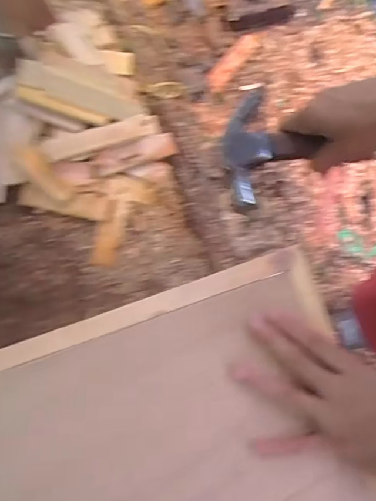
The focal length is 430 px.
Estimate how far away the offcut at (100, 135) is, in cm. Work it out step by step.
Endpoints: (44, 153), (159, 125)
True span: about 36.6 cm
Apparent span = sqrt((159 - 44)^2 + (153 - 125)^2) = 118 px
Distance = focal length * true span / apparent span = 430 * 36.6 / 118 = 133.4 cm
